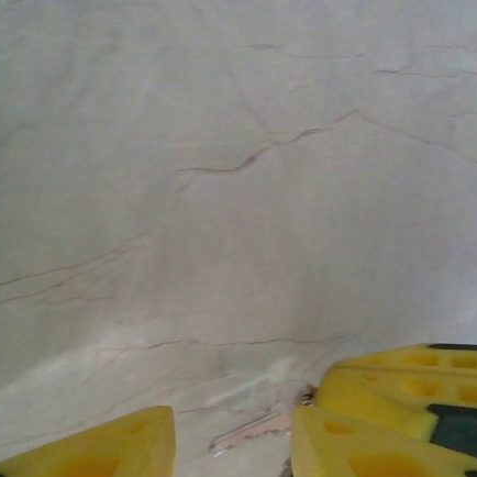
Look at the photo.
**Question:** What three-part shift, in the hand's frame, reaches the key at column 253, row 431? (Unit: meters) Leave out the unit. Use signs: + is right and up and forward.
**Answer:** +0.008, -0.051, +0.046

